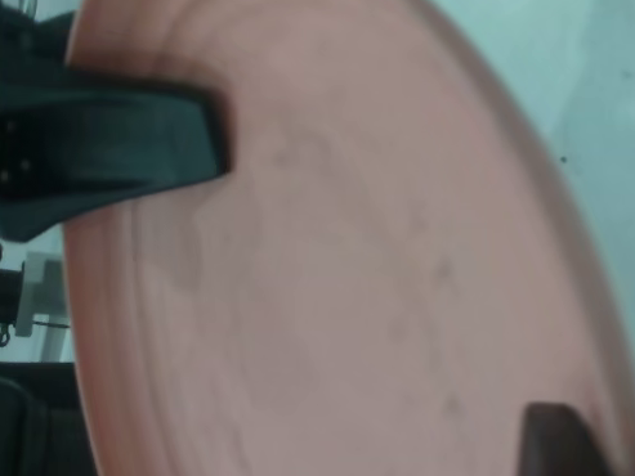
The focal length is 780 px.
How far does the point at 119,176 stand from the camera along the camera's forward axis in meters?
0.233

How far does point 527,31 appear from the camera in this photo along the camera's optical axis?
1.465 feet

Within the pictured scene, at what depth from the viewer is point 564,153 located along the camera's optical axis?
15.77 inches

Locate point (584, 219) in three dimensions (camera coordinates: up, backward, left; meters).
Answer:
(0.009, -0.380, -0.129)

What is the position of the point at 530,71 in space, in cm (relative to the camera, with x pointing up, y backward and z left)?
(9.3, -43.8, -11.8)

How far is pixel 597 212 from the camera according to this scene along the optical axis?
0.372 meters

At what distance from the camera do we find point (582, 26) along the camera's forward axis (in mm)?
403

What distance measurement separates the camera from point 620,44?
37.7 centimetres

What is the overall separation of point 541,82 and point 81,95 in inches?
11.06

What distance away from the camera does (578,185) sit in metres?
0.387

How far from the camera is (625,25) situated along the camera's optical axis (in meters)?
0.376
